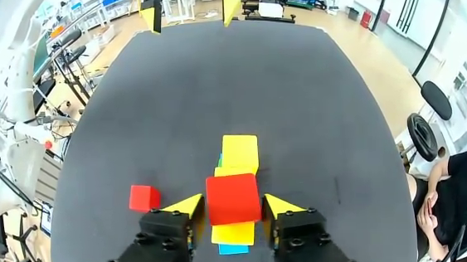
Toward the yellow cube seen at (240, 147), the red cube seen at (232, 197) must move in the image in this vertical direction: up.
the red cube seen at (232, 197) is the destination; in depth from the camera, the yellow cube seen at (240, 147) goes closer
